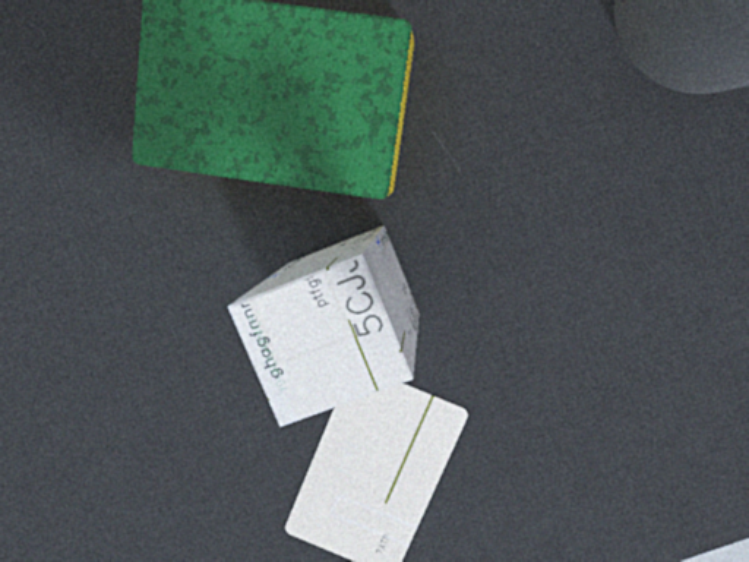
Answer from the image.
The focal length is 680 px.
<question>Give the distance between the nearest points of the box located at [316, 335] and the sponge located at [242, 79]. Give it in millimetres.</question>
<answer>13 mm</answer>
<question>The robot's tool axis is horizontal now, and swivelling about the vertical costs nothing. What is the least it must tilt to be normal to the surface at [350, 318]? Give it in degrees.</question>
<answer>90°</answer>
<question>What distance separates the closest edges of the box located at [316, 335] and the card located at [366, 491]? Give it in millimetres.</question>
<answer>12 mm</answer>
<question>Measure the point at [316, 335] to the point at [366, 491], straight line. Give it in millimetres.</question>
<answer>129 mm</answer>
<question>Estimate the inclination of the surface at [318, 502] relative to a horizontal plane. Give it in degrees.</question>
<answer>0°</answer>
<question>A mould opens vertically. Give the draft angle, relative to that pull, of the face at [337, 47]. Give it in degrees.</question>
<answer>90°</answer>
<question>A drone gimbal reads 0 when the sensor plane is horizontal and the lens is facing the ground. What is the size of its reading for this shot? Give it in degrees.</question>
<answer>11°</answer>
